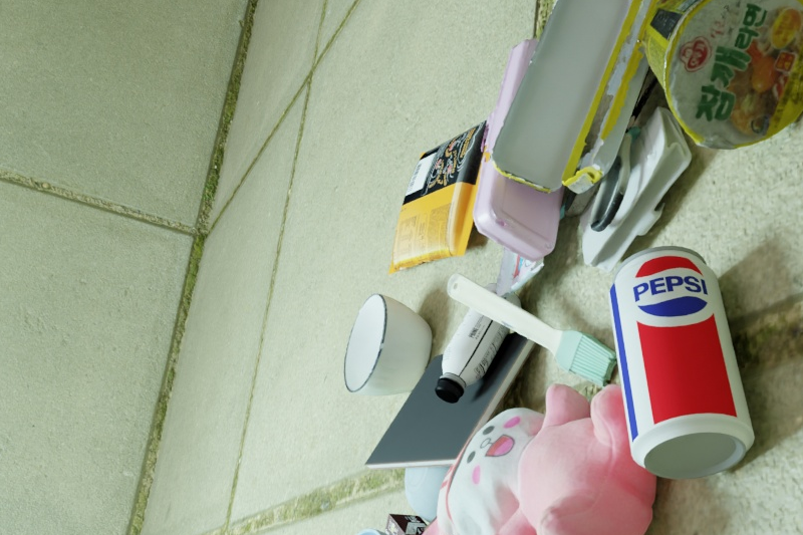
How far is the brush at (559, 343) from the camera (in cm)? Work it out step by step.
Edge pixels: (446, 287), (613, 371)
Actual span across the line of sight ≈ 15.4 cm
Span in pixels = √((613 - 446)² + (371 - 287)²) = 187 px
Focal length ≈ 920 px
Depth = focal length · actual span / span in pixels = 920 · 15.4 / 187 = 75.8 cm
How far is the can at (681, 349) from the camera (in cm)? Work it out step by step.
Edge pixels: (652, 249), (698, 478)
Actual span across the line of sight ≈ 14.3 cm
Span in pixels = √((698 - 652)² + (478 - 249)²) = 234 px
Depth = focal length · actual span / span in pixels = 920 · 14.3 / 234 = 56.2 cm
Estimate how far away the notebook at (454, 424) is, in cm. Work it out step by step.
Edge pixels: (366, 466), (534, 344)
Actual span across the line of sight ≈ 19.3 cm
Span in pixels = √((534 - 366)² + (466 - 344)²) = 208 px
Depth = focal length · actual span / span in pixels = 920 · 19.3 / 208 = 85.4 cm
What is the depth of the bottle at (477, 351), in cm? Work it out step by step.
Edge pixels: (490, 318), (442, 400)
Actual span across the line of sight ≈ 8.4 cm
Span in pixels = √((490 - 442)² + (400 - 318)²) = 95 px
Depth = focal length · actual span / span in pixels = 920 · 8.4 / 95 = 81.3 cm
